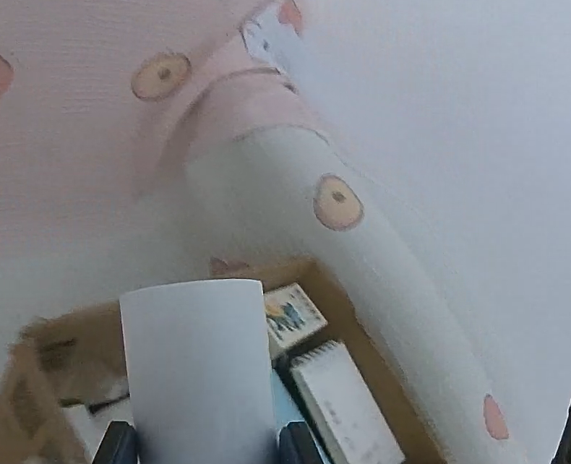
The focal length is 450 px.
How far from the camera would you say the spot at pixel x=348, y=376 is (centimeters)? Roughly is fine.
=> 39
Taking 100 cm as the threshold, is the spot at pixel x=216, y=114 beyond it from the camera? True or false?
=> false
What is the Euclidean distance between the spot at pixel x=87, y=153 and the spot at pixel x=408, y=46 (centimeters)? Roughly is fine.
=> 42
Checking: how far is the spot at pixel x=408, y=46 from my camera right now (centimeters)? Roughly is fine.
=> 54
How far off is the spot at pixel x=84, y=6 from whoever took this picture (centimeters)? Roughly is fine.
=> 38
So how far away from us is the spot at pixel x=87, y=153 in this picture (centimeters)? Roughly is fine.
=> 48
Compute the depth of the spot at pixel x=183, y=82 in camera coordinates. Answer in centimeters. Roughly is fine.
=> 49
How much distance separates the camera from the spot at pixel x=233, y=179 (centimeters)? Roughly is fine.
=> 47
